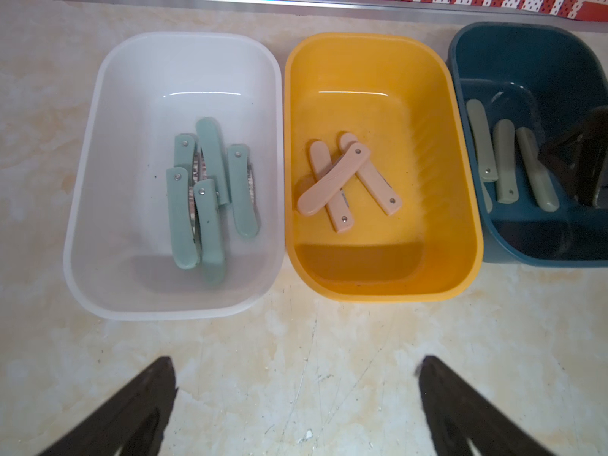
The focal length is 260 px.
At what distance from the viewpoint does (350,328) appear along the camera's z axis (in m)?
0.253

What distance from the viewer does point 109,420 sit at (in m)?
0.063

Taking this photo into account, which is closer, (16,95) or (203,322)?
(203,322)

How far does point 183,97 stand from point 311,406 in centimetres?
33.2

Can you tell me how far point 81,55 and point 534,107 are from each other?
0.561 m

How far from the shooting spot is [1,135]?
0.855 feet

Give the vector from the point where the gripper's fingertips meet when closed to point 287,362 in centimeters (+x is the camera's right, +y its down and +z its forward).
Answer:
(-1.2, 6.8, 14.4)

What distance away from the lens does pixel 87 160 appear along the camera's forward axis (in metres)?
0.199

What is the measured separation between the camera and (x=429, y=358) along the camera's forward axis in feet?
0.308

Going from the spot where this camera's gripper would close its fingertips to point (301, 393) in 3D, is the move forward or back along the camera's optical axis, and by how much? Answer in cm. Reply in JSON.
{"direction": "forward", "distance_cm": 13.9}

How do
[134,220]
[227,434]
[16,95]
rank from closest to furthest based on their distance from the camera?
[227,434]
[134,220]
[16,95]

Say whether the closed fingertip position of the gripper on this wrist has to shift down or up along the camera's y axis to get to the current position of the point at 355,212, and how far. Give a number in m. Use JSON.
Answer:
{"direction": "up", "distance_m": 0.065}

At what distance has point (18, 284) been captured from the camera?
0.753ft

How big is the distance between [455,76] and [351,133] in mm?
108

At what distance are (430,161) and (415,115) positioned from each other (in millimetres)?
61

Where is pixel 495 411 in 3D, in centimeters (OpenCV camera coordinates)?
(5.1, 4.6, 7.1)

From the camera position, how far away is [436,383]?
87 millimetres

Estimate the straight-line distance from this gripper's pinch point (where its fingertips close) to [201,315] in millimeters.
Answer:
111

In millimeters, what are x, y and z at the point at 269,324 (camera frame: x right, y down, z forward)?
(-34, 87, 246)

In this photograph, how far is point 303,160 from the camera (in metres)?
0.286

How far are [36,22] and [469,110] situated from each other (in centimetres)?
53.9

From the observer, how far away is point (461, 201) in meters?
0.233

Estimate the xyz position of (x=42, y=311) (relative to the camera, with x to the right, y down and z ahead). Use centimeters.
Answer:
(-24.3, 7.2, 22.6)

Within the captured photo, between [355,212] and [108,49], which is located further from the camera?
[108,49]

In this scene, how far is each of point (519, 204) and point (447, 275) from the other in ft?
0.507

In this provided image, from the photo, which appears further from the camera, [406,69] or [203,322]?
[406,69]

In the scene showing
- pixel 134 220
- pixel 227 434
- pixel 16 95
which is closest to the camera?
pixel 227 434
